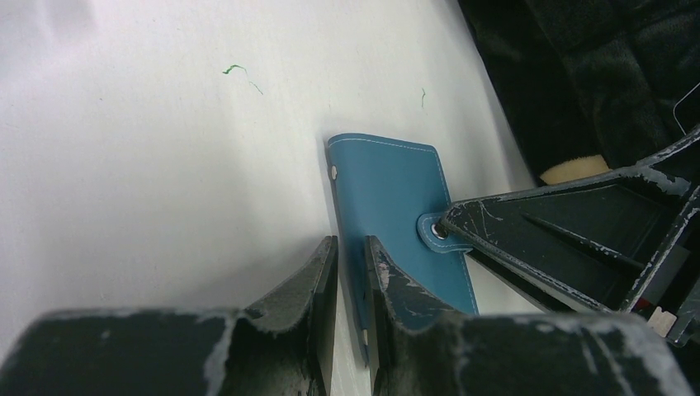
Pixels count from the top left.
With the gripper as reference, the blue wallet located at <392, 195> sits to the right.
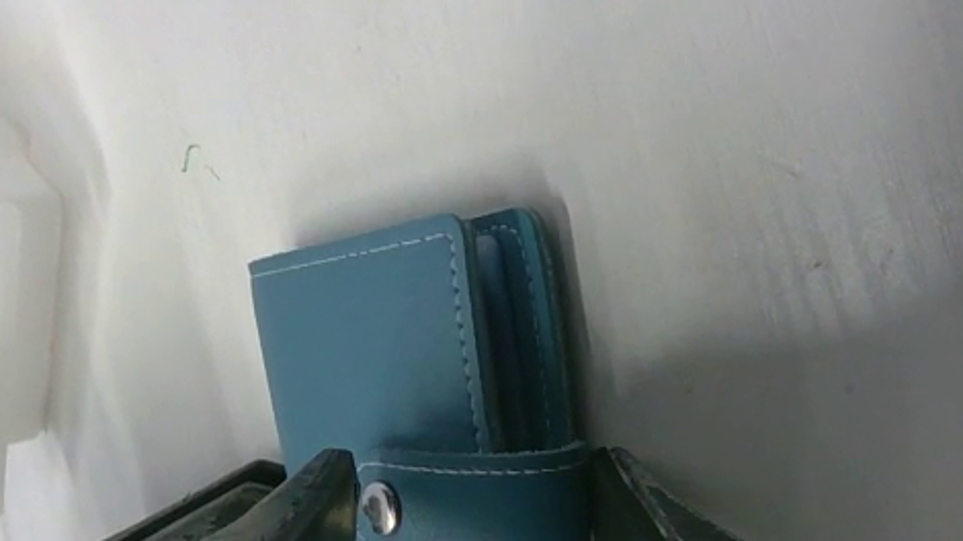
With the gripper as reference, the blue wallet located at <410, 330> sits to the left.
